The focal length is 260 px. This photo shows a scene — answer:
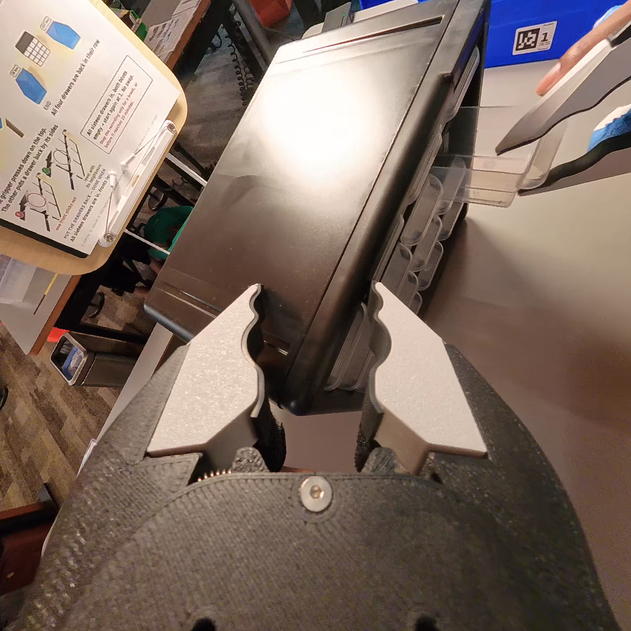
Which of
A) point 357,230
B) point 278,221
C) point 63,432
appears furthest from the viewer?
point 63,432

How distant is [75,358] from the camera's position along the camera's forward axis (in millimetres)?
1607

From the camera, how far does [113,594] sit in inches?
1.55

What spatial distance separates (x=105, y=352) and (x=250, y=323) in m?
2.027

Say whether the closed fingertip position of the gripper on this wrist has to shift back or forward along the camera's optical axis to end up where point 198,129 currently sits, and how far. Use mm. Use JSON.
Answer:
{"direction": "forward", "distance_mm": 2407}

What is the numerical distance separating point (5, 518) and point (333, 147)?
2856 mm

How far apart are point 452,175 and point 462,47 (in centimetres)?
7.1

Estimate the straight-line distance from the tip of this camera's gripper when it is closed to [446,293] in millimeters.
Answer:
227

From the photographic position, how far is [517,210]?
12.15 inches

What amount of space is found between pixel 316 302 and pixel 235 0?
27.50 inches

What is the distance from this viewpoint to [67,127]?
337 mm

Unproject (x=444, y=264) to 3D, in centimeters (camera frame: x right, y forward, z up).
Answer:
(15.8, 32.5, 6.3)

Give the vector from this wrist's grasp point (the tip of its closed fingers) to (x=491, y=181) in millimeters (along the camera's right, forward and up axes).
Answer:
(127, 39, 81)

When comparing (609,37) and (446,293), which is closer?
(609,37)

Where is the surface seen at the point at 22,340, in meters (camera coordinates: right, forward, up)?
(-1.415, 1.278, -0.121)

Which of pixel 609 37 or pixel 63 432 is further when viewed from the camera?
pixel 63 432

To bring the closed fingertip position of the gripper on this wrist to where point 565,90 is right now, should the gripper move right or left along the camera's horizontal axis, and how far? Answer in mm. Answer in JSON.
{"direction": "right", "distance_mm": 146}

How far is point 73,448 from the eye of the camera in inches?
77.15

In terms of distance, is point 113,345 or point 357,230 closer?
point 357,230

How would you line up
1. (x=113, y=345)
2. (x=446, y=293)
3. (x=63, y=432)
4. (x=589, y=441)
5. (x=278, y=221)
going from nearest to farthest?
(x=278, y=221), (x=589, y=441), (x=446, y=293), (x=113, y=345), (x=63, y=432)

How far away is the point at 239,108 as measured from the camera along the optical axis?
7.670ft

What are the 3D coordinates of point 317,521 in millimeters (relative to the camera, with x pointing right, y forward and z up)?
(0, 47, -36)

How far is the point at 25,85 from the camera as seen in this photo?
0.306 metres

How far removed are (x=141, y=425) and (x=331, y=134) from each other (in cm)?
18.3

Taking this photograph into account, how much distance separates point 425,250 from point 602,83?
13.3cm

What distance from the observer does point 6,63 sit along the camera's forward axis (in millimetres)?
294

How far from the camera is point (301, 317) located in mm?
137
